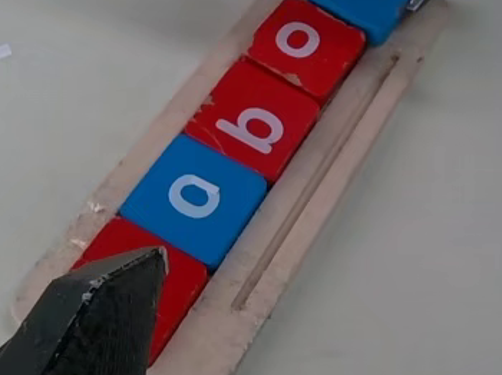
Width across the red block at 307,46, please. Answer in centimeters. 3.1 cm
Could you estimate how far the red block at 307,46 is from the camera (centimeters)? 18.0 cm
